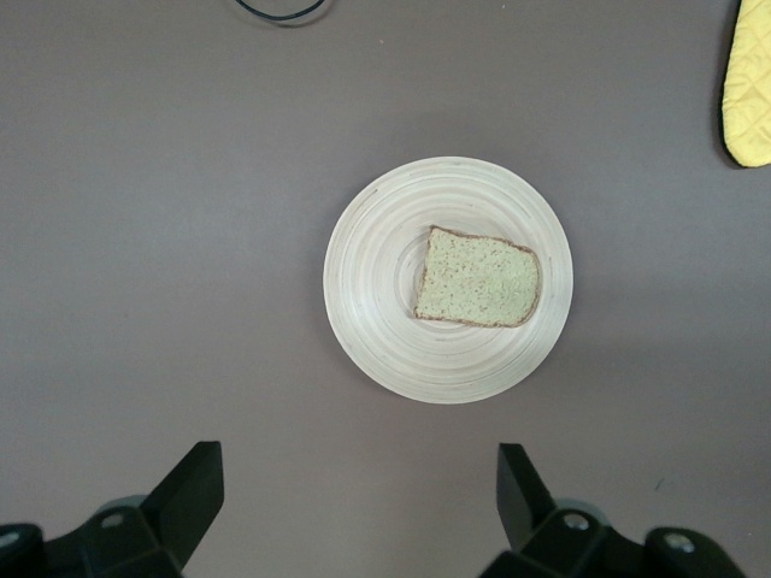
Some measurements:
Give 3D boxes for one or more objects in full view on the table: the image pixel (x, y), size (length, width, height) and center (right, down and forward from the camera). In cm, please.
white round plate: [374, 264], [29.6, 29.0, 4.2], [7.5, -0.7, 58.2] cm

